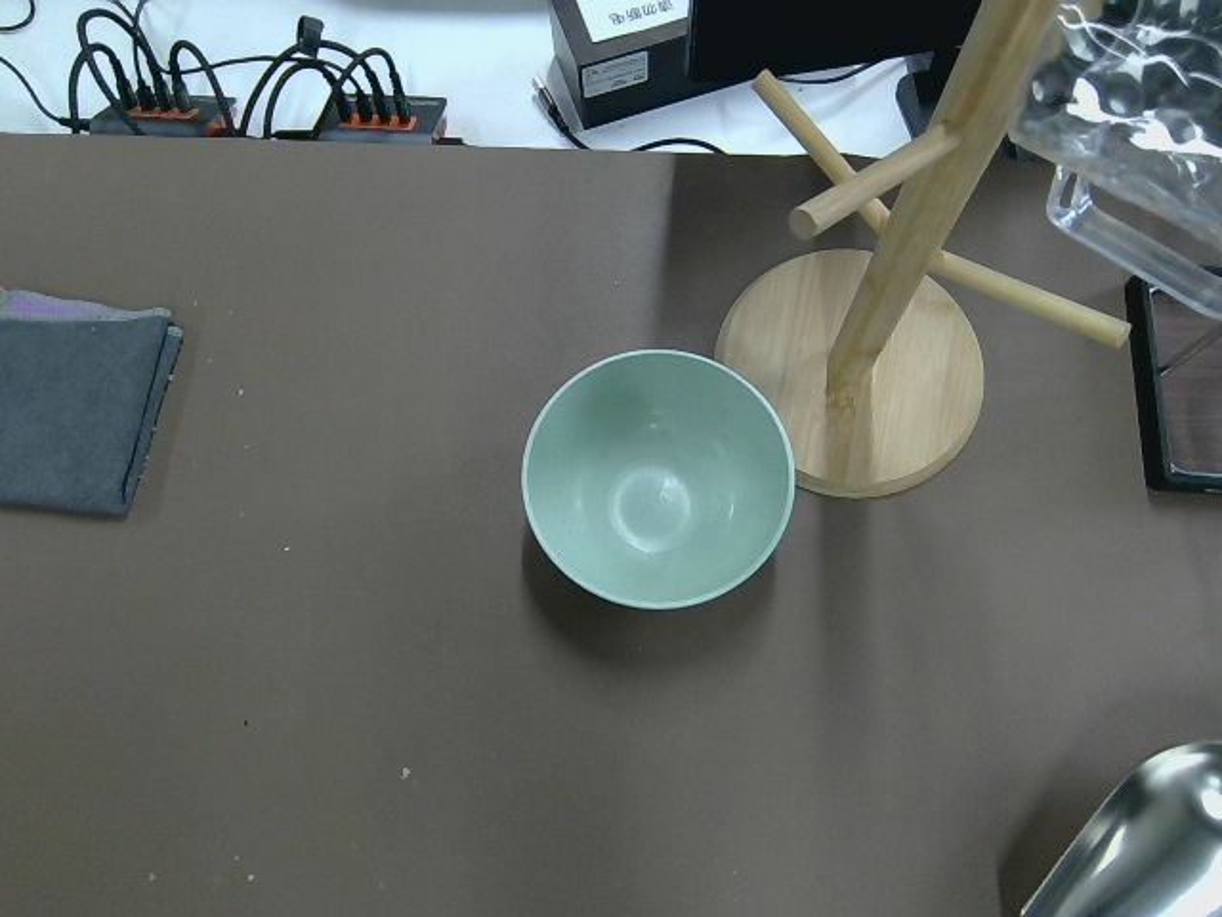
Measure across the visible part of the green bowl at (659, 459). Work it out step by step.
Real span ≈ 13.4 cm
Edge pixels: (522, 479), (793, 479)
Span in pixels = 793 − 522 = 271 px
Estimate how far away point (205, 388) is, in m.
0.52
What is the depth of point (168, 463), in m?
0.51
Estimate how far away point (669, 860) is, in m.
0.43
